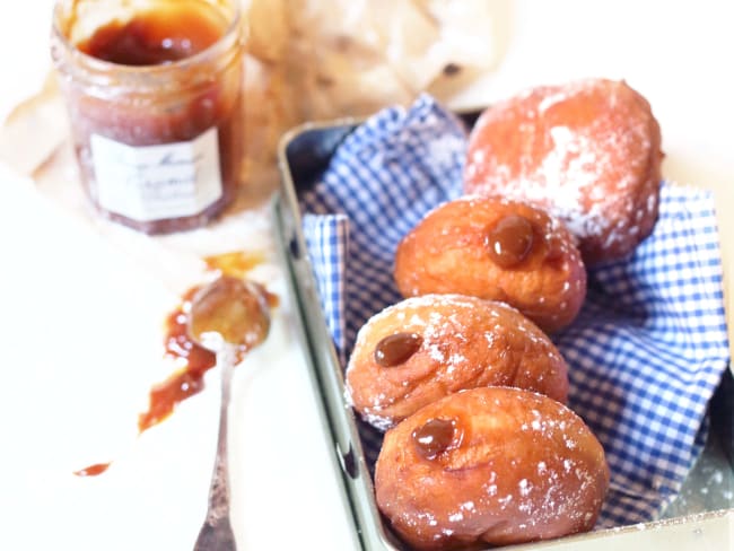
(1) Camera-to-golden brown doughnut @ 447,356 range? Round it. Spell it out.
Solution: fifty-one centimetres
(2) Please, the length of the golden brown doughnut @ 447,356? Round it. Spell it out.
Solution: seven centimetres
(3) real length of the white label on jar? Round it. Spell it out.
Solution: five centimetres
